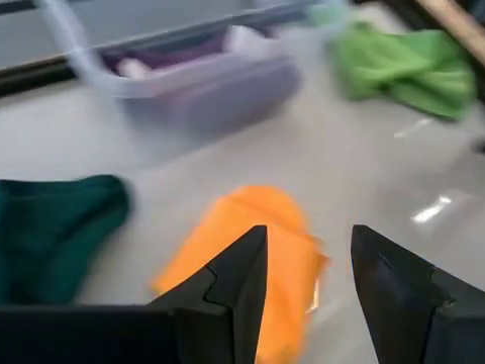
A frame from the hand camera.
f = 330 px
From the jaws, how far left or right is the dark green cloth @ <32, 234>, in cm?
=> Maybe 22.2 cm to the left.
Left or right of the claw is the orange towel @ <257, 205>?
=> Confirmed: left.
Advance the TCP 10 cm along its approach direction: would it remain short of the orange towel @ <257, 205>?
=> Yep
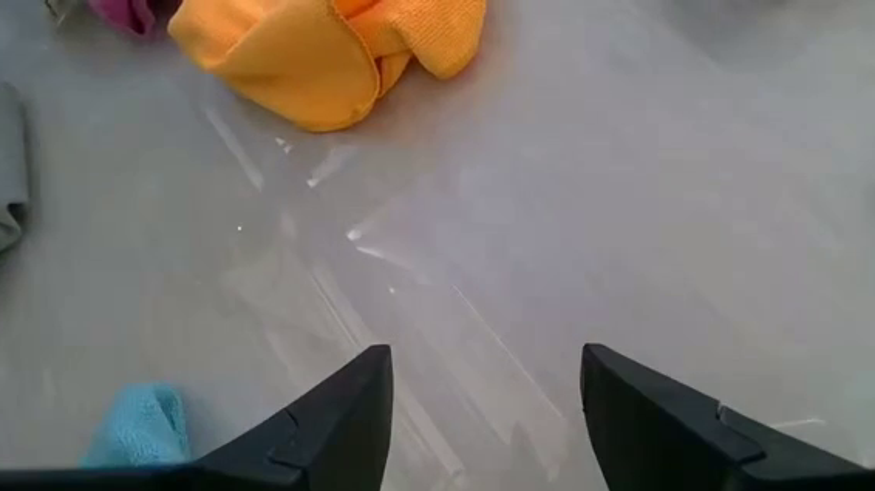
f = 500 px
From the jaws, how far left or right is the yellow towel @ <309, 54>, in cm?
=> Maybe 8.1 cm to the left.
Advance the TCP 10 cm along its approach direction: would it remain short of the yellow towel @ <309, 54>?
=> Yep
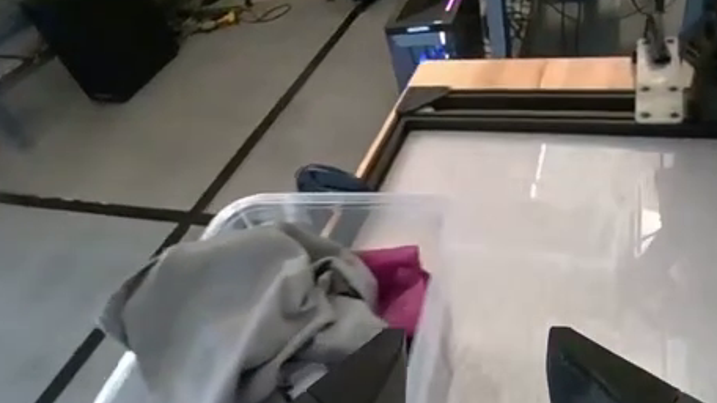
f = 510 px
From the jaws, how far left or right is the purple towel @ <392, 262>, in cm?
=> Maybe 4.2 cm to the left.
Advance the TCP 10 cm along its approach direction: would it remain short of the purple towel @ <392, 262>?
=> Yep
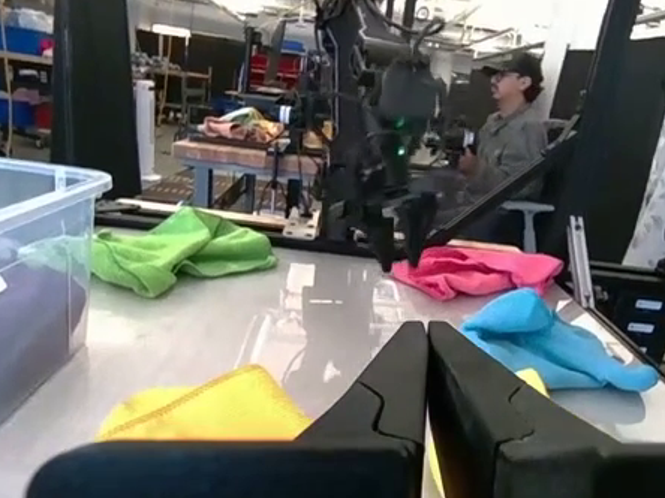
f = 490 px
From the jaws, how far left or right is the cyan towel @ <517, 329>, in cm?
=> Maybe 12.4 cm to the right.
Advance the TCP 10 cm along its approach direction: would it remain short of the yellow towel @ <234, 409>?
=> Yep
